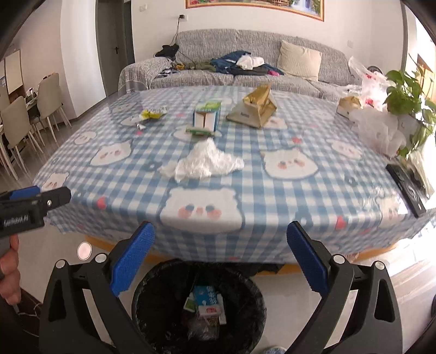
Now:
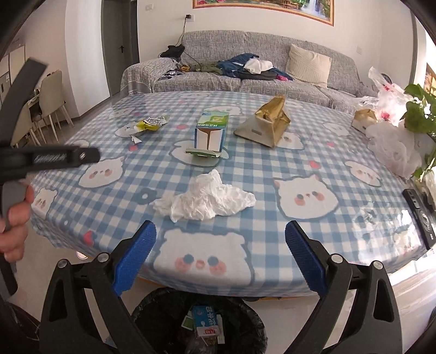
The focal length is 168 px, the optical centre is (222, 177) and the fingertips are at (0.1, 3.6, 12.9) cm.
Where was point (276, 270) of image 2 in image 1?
[263, 216]
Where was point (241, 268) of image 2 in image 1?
[234, 214]
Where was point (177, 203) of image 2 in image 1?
[180, 165]
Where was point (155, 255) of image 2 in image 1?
[161, 207]
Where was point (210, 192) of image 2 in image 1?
[207, 154]
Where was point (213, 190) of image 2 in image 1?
[209, 152]
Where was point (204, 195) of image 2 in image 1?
[202, 156]
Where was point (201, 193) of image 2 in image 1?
[200, 155]
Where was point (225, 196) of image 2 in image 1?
[219, 158]
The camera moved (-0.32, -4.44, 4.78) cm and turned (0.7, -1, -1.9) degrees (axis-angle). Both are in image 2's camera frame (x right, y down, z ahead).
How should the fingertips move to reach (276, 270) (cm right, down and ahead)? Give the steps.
Match in image 1: (263, 216)
Lens distortion: too large to triangulate
Depth ≈ 14.6 cm
Right of the camera ≈ 5.5 cm
Down from the camera ≈ 9.5 cm
Offset = (right, down, depth) − fingertips = (5.5, 9.5, 14.6) − (0.1, 3.6, 12.9) = (5.4, 5.9, 1.7) cm
Between the fingers? no
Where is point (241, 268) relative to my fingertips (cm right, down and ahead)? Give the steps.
Match in image 1: (234, 214)
Lens distortion: too large to triangulate
Depth ≈ 14.9 cm
Right of the camera ≈ 1.9 cm
Down from the camera ≈ 9.1 cm
Offset = (right, down, depth) − fingertips = (1.9, 9.1, 14.9) − (0.1, 3.6, 12.9) = (1.8, 5.5, 2.0) cm
Between the fingers? no
